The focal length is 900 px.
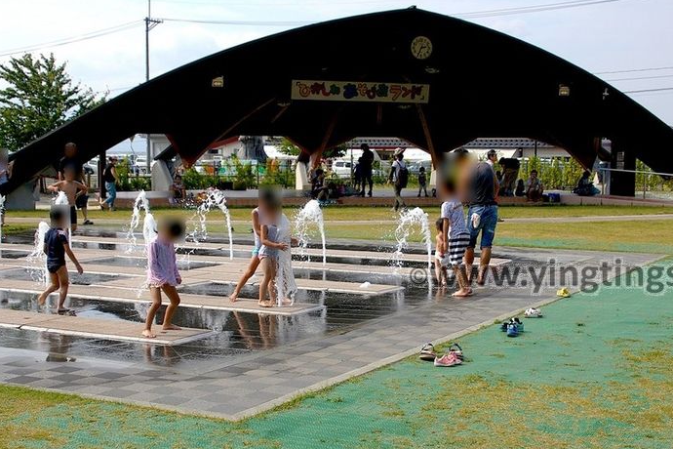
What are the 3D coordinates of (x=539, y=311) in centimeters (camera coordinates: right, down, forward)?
(244, 105, 1076)

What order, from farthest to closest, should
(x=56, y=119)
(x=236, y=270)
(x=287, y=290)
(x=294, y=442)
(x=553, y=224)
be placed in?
(x=56, y=119), (x=553, y=224), (x=236, y=270), (x=287, y=290), (x=294, y=442)

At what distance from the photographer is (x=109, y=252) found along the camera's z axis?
18.1 metres

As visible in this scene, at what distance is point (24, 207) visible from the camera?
29.1 m

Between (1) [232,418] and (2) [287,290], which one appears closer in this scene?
(1) [232,418]

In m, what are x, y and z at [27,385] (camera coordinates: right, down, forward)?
(-2.60, 1.35, 7.47)

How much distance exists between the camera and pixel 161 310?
11480mm

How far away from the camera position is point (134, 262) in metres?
16.5

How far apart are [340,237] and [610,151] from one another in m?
22.9

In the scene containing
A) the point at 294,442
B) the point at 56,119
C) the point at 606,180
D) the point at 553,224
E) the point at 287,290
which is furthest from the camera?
the point at 56,119

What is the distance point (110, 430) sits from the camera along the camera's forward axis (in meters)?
6.16

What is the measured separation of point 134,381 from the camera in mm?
7644

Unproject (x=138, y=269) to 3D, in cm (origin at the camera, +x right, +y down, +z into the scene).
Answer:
(-340, 78, 1539)

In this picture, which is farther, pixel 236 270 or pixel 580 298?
pixel 236 270

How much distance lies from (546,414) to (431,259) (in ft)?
34.1

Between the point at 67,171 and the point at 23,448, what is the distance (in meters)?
13.5

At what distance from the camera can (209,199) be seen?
31.1m

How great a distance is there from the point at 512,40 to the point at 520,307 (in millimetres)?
21862

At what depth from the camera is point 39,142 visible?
1067 inches

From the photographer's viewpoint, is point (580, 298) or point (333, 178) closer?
point (580, 298)

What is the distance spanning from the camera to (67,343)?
9298 mm

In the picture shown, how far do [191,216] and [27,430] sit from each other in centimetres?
2057

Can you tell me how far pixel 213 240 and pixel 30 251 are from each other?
4.07m
